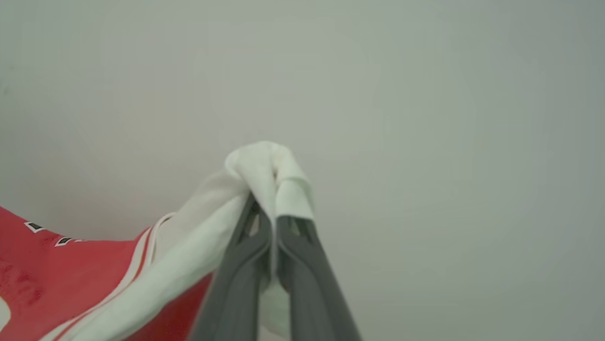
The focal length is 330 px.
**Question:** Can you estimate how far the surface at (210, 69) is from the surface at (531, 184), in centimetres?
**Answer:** 27.9 centimetres.

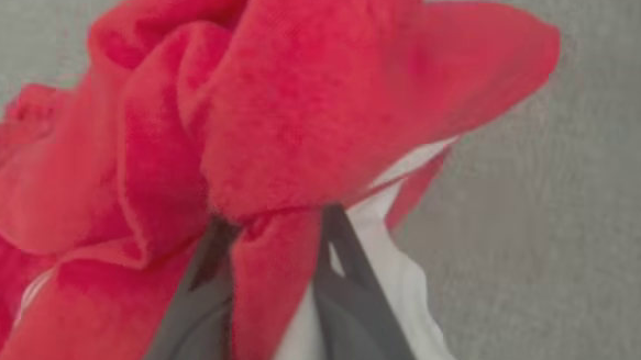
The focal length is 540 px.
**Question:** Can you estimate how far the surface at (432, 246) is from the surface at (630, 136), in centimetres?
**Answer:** 10.7 centimetres.

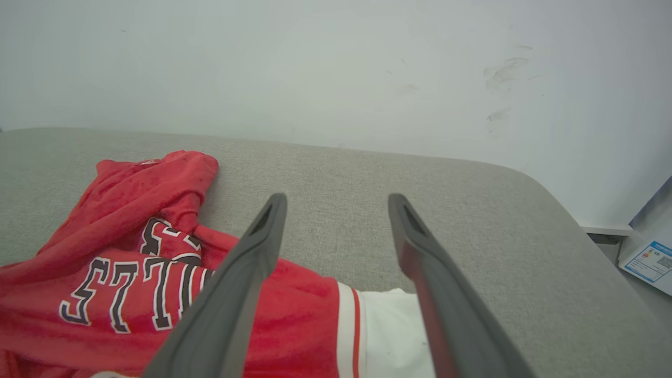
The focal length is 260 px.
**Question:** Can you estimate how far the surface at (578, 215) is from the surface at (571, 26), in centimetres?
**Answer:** 52.2 centimetres.

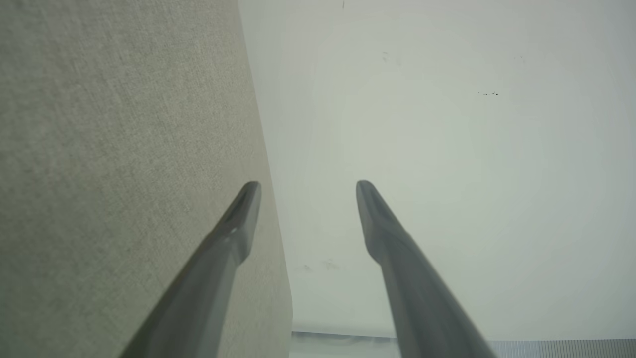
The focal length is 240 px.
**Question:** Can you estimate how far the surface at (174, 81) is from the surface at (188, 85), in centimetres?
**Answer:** 1.7 centimetres.

